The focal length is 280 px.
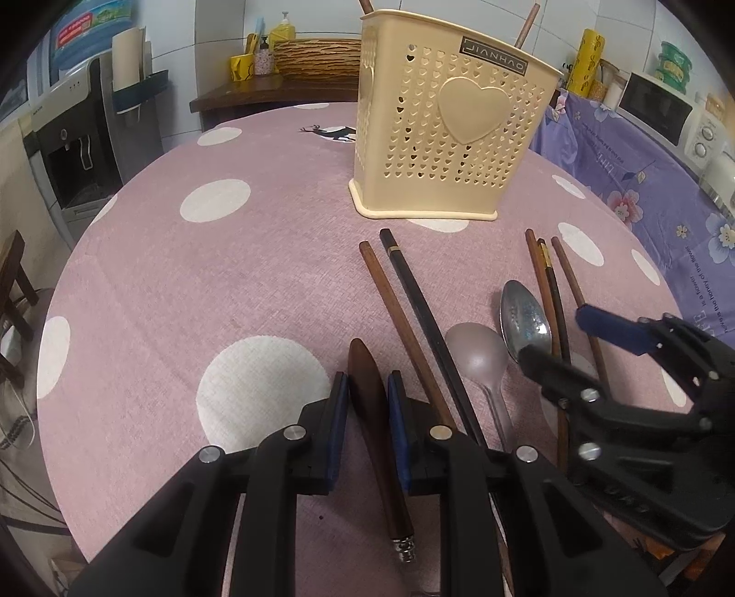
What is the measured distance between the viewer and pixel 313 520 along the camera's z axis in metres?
0.091

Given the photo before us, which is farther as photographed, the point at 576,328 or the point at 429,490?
the point at 576,328

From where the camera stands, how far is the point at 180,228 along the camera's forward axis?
186 mm

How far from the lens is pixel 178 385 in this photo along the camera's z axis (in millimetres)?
117

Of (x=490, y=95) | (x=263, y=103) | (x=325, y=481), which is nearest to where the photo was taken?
(x=325, y=481)

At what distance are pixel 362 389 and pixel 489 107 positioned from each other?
191 millimetres

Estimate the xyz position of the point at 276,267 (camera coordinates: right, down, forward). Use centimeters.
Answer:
(-5.8, -2.5, 17.0)

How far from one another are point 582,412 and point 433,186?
0.181 meters

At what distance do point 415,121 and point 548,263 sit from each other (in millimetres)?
157

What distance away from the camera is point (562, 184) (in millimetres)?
357

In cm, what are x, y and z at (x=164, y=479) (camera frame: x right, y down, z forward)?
(-9.5, 8.0, 8.7)

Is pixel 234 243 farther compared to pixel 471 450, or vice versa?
pixel 234 243

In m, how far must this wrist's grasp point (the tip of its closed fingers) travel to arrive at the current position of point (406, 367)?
0.022

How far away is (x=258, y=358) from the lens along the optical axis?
0.133m

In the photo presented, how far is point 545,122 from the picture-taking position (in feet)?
1.861

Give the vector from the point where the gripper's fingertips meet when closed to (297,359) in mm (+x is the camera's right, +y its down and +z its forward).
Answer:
(-35, -9, 5)

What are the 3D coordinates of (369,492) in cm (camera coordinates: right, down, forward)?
(0.1, 7.9, 10.2)

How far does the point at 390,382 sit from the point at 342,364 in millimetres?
32

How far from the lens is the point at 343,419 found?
96 mm

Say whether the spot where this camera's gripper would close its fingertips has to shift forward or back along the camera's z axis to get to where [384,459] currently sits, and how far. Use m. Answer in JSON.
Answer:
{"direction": "back", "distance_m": 0.024}

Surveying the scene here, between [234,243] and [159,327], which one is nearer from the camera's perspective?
[159,327]

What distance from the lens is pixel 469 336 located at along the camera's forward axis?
0.502 feet

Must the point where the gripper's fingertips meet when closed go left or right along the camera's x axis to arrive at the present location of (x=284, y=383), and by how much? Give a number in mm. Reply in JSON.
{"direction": "left", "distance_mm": 40}

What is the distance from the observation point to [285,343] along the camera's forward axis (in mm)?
140

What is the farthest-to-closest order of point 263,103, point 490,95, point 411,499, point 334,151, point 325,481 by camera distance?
1. point 263,103
2. point 334,151
3. point 490,95
4. point 411,499
5. point 325,481

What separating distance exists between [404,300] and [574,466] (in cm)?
12.7

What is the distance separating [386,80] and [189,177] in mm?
232
